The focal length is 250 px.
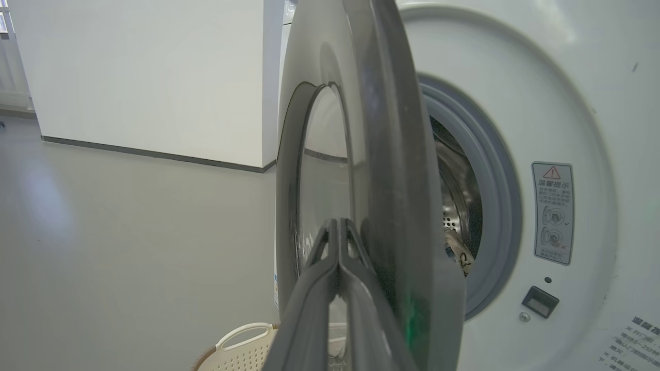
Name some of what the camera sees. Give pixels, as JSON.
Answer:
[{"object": "glossy ring", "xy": [396, 181]}]

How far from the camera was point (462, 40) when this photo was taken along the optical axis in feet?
0.650

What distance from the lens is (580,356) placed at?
161mm

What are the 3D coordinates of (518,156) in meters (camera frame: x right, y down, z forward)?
(0.145, -0.020, 0.189)

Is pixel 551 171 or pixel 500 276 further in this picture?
pixel 500 276

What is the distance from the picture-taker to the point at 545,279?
0.615ft

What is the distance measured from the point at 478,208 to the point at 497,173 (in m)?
0.036

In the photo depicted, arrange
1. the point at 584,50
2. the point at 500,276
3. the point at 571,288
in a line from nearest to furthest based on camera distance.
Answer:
the point at 584,50
the point at 571,288
the point at 500,276

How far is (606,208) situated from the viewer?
144mm

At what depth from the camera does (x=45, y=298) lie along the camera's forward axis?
62.4cm

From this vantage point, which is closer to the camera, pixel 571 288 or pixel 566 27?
pixel 566 27

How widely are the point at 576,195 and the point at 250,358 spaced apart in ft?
1.906

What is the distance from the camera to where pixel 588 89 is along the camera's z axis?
14.2cm

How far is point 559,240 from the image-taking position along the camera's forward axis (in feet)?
0.574

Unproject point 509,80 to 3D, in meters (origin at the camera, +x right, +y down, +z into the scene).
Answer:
(0.133, -0.075, 0.181)

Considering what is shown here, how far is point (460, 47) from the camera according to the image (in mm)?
202

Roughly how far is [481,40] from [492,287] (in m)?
0.205

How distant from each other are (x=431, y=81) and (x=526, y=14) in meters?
0.081
